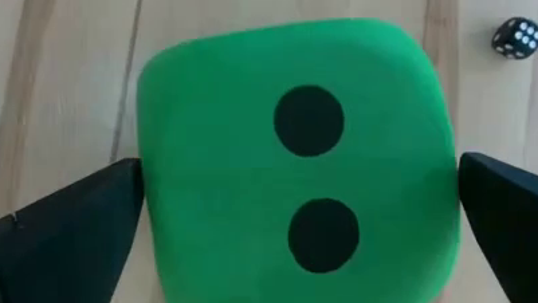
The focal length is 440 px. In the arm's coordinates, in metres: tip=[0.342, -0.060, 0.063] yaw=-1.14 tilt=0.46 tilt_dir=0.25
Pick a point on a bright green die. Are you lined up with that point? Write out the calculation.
Bright green die: pixel (299, 183)
Where the gripper would land: (312, 181)
Offset right in the picture ≈ -0.004 m
Offset up in the picture ≈ 0.000 m
Picture right, in the arm's axes = (cos(yaw), sin(yaw)) = (cos(-1.14), sin(-1.14)) = (0.418, -0.909)
Picture up, in the arm's axes = (-sin(yaw), cos(yaw)) = (0.909, 0.418)
Move = offset right × picture right + offset up × picture up = -0.004 × (0.418, -0.909) + 0.000 × (0.909, 0.418) = (-0.002, 0.004) m
Target = tip + move = (0.342, -0.060) + (-0.002, 0.004) = (0.340, -0.056) m
Distance to move = √((-0.002)² + 0.004²) = 0.004 m
Lined up (within 0.02 m)? 0.004 < 0.02, so yes
